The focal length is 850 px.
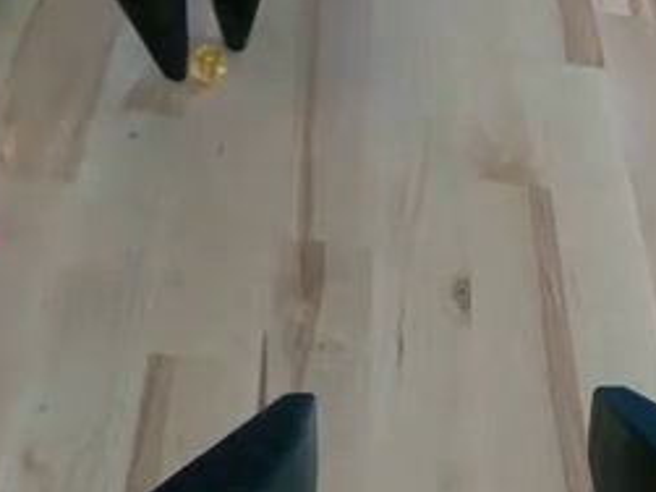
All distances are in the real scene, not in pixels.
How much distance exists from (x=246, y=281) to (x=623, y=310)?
0.550 feet

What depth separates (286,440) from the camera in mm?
88

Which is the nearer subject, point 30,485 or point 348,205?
point 30,485

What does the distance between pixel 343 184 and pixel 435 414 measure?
0.12 metres

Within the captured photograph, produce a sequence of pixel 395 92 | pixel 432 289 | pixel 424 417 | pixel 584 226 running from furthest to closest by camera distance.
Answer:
pixel 395 92, pixel 584 226, pixel 432 289, pixel 424 417

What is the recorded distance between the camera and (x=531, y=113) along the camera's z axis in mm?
444

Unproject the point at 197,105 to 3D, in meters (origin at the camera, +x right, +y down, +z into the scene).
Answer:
(-0.061, -0.066, 0.417)

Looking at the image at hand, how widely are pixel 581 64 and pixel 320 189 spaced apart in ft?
0.60

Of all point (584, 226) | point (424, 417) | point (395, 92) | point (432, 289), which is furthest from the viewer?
point (395, 92)

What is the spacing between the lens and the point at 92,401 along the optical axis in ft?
1.04

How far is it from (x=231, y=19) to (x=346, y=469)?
0.760 feet

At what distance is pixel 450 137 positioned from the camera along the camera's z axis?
1.397 ft

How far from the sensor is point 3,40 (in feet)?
1.40

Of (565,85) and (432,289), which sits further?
(565,85)

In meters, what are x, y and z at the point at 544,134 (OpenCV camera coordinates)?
(0.112, -0.057, 0.436)

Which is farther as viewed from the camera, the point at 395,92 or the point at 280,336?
the point at 395,92

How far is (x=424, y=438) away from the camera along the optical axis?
12.79 inches

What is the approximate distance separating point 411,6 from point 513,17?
6.0cm

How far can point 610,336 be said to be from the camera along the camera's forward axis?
36.5cm

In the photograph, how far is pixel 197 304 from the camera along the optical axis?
34.9cm

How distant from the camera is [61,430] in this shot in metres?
0.31

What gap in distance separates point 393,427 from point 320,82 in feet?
0.63

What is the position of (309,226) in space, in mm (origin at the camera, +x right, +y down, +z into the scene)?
(-7, -8, 381)
